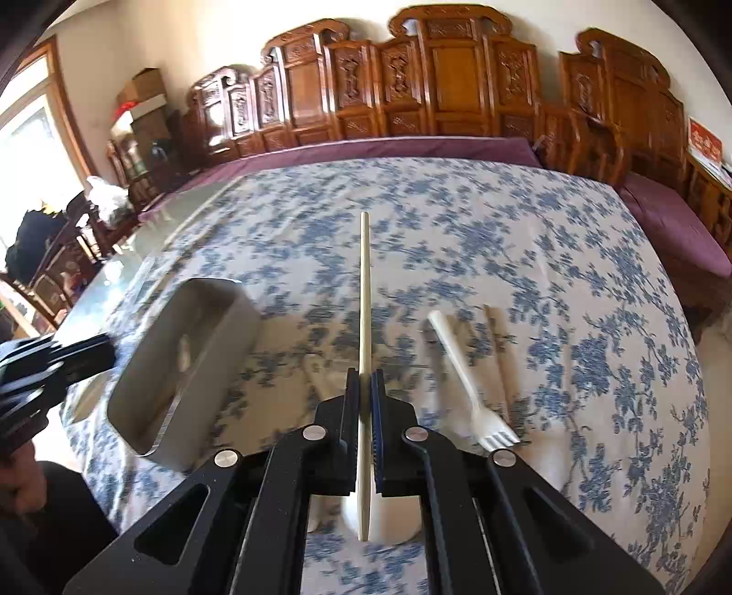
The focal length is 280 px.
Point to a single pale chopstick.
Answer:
[364,293]

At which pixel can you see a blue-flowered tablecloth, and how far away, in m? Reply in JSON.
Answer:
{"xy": [549, 256], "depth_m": 0.297}

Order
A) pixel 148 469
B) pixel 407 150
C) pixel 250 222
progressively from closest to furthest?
pixel 148 469
pixel 250 222
pixel 407 150

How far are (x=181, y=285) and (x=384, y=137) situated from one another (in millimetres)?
1139

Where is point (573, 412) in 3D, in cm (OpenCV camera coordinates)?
(17.7, 8.7, 17.8)

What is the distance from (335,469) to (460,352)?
0.19m

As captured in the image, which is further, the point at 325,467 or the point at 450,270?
the point at 450,270

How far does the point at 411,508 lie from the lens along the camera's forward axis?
0.497 feet

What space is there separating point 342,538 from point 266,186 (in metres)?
0.67

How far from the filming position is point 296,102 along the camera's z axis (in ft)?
3.65

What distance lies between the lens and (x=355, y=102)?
103.0 centimetres

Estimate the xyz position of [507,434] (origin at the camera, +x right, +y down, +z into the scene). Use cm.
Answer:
(11.0, 9.6, 18.1)

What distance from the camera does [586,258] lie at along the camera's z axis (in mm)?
282

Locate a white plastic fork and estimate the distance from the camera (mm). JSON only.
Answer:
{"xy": [471, 380], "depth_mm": 219}

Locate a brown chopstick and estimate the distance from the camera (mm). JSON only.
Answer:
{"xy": [501, 357], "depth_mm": 229}

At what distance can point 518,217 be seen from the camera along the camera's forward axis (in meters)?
0.36

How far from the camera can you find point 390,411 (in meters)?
0.09

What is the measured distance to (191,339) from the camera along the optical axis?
31.0cm

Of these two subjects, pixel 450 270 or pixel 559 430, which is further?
pixel 450 270

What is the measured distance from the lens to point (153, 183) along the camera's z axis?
1.32m

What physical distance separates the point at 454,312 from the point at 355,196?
0.997ft
